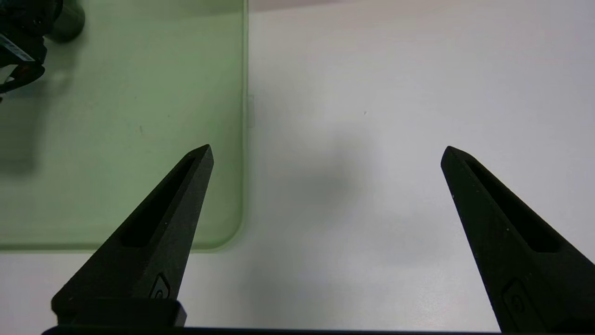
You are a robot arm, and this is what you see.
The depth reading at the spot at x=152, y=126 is 288 mm.
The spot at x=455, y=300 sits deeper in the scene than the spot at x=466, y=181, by 135 mm.
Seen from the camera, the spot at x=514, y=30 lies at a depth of 259 mm.
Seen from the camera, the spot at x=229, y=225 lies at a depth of 265 mm.
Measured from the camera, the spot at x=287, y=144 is 270 mm away.
